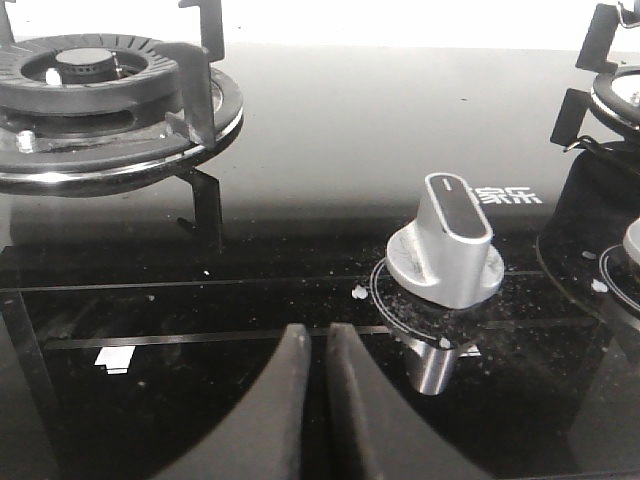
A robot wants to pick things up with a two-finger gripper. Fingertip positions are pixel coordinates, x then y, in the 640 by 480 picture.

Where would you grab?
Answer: [[356, 253], [532, 294]]

